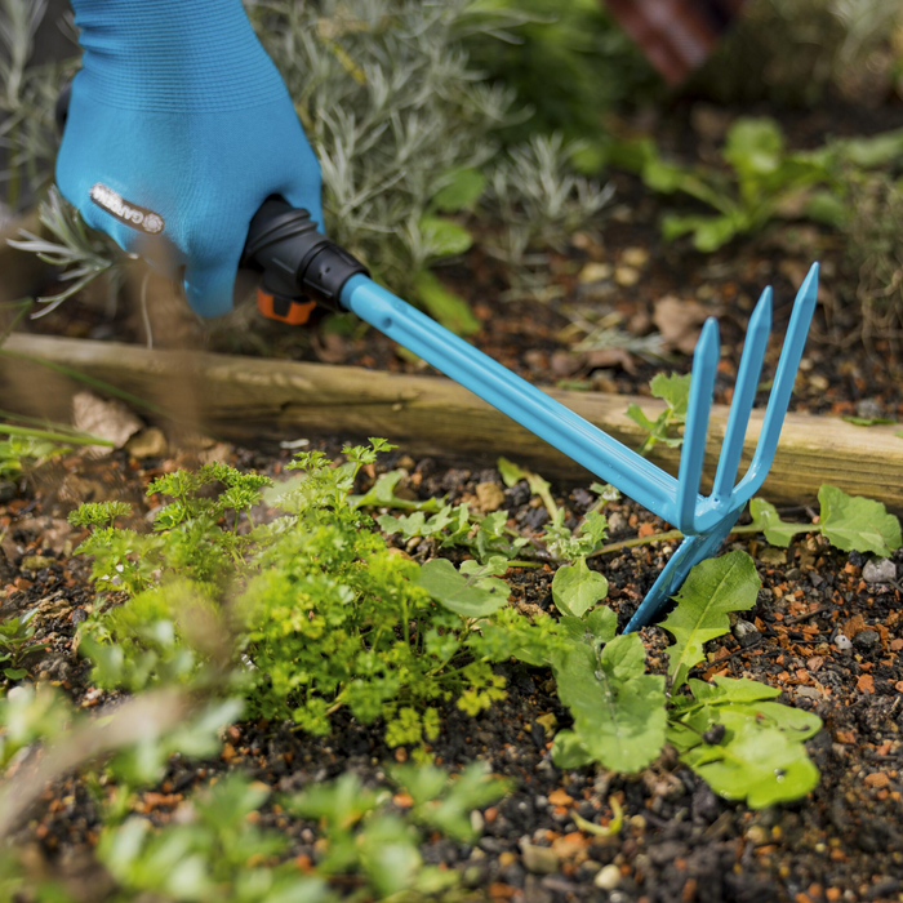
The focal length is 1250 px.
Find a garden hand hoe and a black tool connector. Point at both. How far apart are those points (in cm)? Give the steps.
Garden hand hoe: pixel (539, 413), depth: about 55.3 cm
Black tool connector: pixel (298, 256), depth: about 59.9 cm
Offset across the image: about 13.6 cm
Depth offset = 59.9 - 55.3 = 4.6 cm
Straight-line distance = sqrt(offset across the image^2 + depth offset^2) = sqrt(13.6^2 + 4.6^2) = 14.4 cm
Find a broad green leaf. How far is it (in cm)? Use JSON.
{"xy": [708, 608], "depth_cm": 56.2}
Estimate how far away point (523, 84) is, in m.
0.85
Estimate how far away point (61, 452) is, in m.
0.64
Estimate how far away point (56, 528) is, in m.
0.62
